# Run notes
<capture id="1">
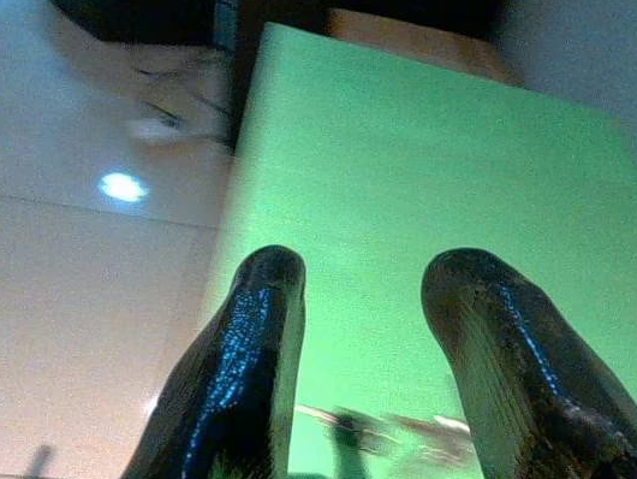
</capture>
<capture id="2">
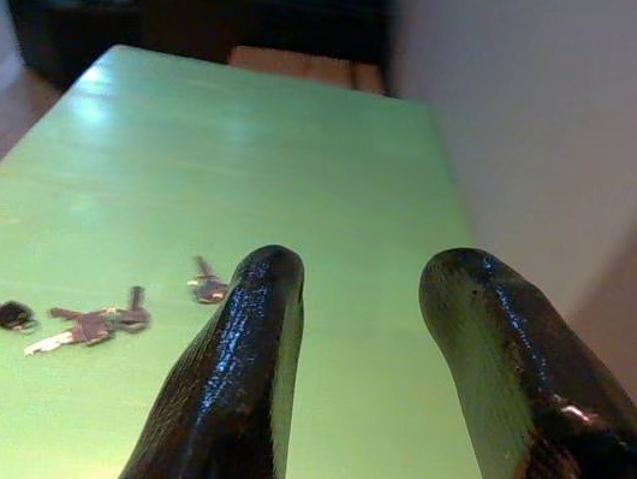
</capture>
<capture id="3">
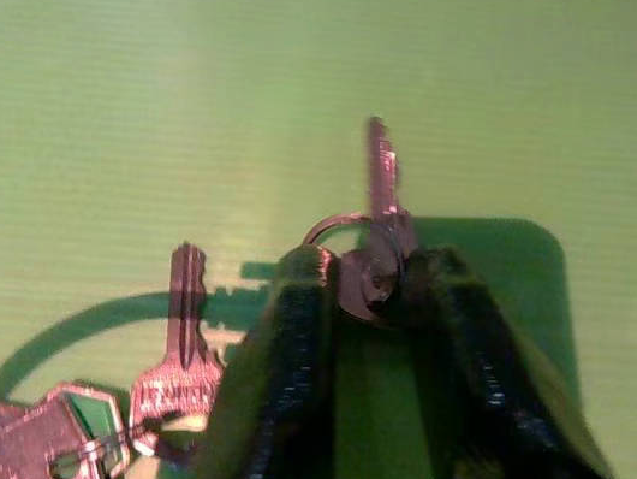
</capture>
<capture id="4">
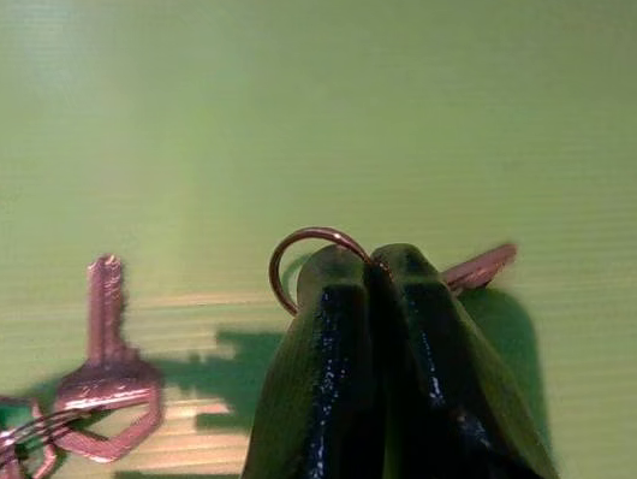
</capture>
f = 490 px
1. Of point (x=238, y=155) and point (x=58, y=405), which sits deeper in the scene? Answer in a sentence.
Of the pair point (x=238, y=155) and point (x=58, y=405), the one farther out is point (x=238, y=155).
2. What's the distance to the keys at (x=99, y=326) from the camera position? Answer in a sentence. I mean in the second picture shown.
The depth at the keys at (x=99, y=326) is 329 millimetres.
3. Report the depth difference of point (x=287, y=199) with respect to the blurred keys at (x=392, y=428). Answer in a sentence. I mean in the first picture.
With the blurred keys at (x=392, y=428) set to zero depth, point (x=287, y=199) sits at 109 millimetres.
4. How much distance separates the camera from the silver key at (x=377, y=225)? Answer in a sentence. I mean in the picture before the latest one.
The camera is separated from the silver key at (x=377, y=225) by 119 millimetres.
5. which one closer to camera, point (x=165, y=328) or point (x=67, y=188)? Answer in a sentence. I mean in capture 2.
Of point (x=165, y=328) and point (x=67, y=188), the camera is closer to point (x=165, y=328).
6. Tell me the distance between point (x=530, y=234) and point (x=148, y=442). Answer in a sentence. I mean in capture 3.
Going straight from point (x=530, y=234) to point (x=148, y=442) covers 94 millimetres.
